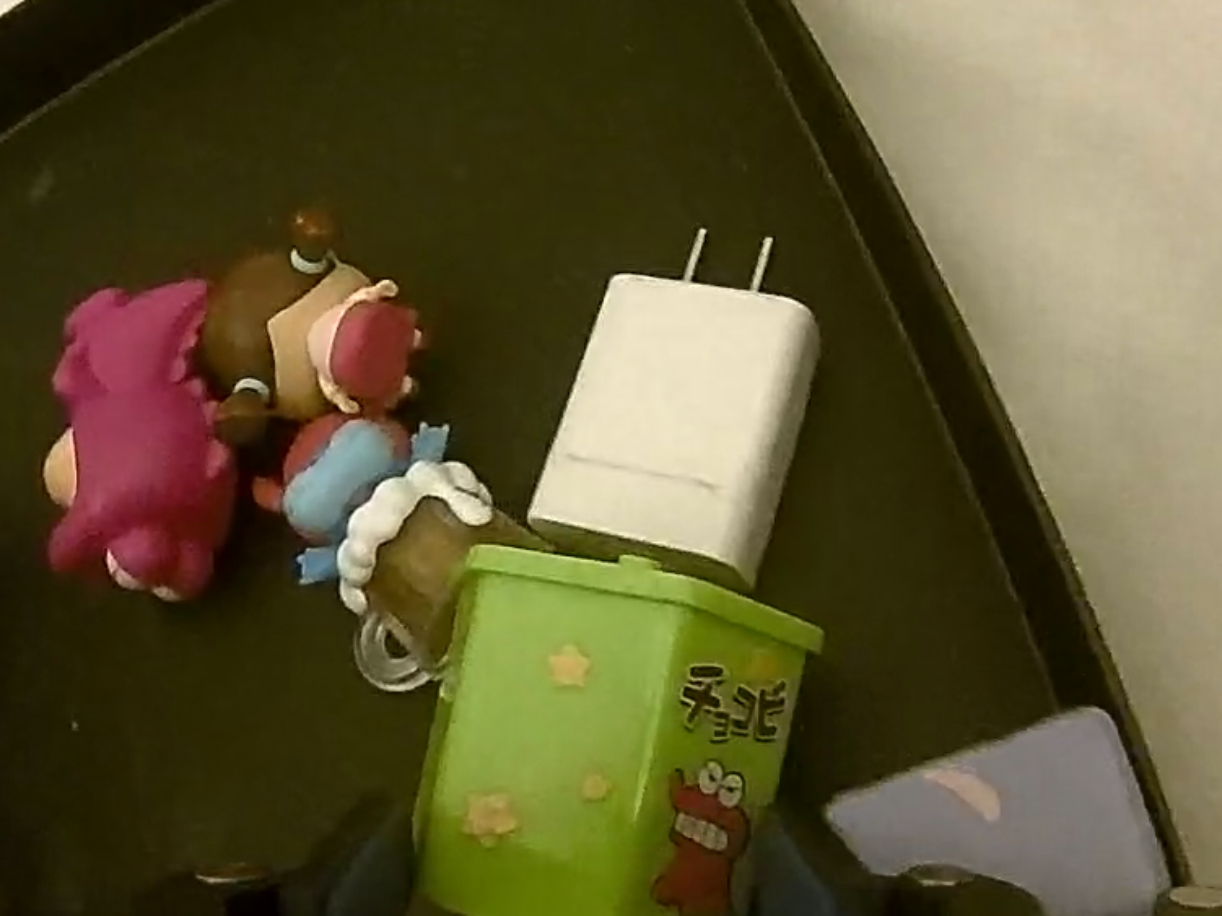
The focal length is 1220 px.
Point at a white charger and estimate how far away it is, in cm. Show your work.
Pixel: (685, 417)
Edge pixels: (580, 368), (797, 431)
Span in the image = √((797 - 580)² + (431 - 368)²) = 226 px
True span ≈ 3.7 cm
Depth = focal length × true span / span in the image = 1220 × 3.7 / 226 = 20.0 cm
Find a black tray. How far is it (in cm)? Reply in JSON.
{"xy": [218, 74], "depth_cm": 29.0}
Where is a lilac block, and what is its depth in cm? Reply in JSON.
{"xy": [1003, 822], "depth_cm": 12.7}
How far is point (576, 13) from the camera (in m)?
0.252
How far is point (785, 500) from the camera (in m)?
0.194
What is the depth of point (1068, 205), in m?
0.191
